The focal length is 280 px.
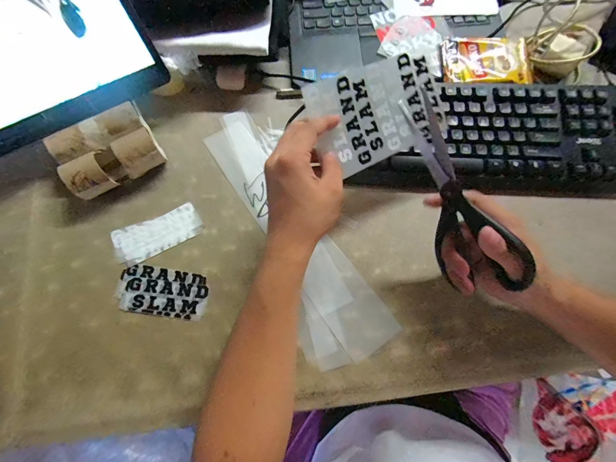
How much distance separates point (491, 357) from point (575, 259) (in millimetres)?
161

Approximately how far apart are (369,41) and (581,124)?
293 millimetres

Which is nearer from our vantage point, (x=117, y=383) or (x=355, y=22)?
(x=117, y=383)

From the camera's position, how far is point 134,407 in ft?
0.967

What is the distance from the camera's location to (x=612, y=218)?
353 millimetres

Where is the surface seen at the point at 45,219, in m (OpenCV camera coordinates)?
(-0.313, -0.013, 0.335)

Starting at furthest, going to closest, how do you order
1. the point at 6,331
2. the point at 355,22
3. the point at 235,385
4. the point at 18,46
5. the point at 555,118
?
the point at 355,22 → the point at 555,118 → the point at 6,331 → the point at 18,46 → the point at 235,385

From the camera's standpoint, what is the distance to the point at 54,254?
1.072ft

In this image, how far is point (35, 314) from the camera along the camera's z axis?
31.1 cm

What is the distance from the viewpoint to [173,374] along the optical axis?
0.981 feet

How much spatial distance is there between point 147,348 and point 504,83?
1.757 ft

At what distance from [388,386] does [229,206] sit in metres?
0.274

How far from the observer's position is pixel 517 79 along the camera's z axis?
37.2 centimetres

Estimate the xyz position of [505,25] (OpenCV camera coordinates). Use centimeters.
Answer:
(30.2, -31.4, 43.1)

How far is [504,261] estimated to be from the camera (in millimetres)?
231

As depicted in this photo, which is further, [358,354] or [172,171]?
[172,171]

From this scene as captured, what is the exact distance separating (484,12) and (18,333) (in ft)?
2.377

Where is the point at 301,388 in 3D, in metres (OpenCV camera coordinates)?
(-0.007, 0.167, 0.297)

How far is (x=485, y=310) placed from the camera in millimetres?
316

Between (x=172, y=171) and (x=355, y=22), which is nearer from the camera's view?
(x=172, y=171)

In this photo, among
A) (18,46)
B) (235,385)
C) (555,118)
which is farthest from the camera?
(555,118)

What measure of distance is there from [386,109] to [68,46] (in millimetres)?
335

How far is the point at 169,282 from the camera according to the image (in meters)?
0.323
